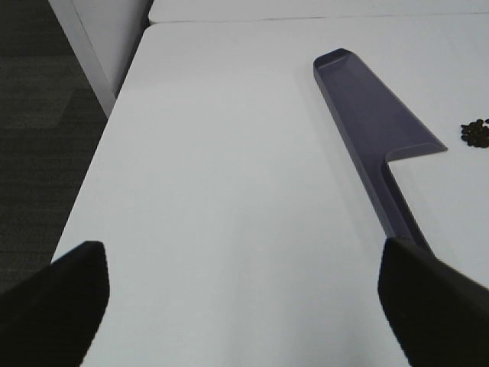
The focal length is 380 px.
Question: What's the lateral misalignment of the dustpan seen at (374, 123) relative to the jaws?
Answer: Right by 6.7 inches.

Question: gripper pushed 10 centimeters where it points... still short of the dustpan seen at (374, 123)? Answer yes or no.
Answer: Yes.

